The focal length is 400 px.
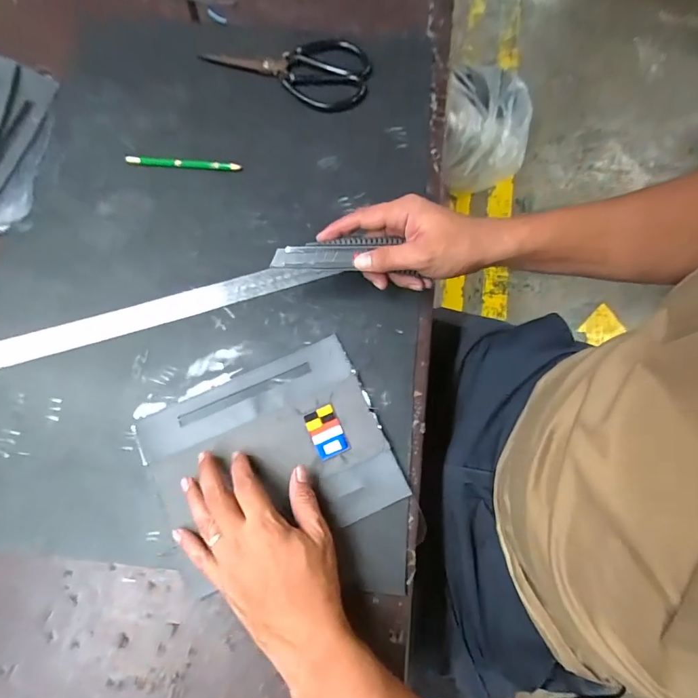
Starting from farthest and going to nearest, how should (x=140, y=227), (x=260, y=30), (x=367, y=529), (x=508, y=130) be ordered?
(x=508, y=130)
(x=260, y=30)
(x=140, y=227)
(x=367, y=529)

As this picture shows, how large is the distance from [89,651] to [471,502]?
15.30 inches

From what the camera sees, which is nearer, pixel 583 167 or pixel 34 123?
pixel 34 123

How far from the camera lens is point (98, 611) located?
337mm

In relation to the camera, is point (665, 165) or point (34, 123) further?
point (665, 165)

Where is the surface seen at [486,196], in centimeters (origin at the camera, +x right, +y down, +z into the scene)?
(48.4, -53.8, 146.2)

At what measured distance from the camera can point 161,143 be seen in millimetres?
503

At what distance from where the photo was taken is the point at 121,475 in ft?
1.220

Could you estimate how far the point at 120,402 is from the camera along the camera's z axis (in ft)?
1.303

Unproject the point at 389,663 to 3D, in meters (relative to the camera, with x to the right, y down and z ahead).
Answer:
(0.034, 0.267, 0.326)

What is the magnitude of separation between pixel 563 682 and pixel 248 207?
62.4cm

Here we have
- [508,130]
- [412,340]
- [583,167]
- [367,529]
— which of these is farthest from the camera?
[583,167]

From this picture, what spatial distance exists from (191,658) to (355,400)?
265mm

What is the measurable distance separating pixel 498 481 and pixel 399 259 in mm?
270

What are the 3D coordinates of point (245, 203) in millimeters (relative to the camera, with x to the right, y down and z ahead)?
(-123, -170, 480)

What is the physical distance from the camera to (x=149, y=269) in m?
0.456

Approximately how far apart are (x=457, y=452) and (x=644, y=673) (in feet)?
0.770

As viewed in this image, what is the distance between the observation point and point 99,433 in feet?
1.268

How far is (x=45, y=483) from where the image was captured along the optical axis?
36.9 cm

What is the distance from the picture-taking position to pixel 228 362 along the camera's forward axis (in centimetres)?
41.4

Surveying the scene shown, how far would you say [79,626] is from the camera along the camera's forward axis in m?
0.332

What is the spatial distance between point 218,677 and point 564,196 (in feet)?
5.541

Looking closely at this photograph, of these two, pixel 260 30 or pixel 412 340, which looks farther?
pixel 260 30
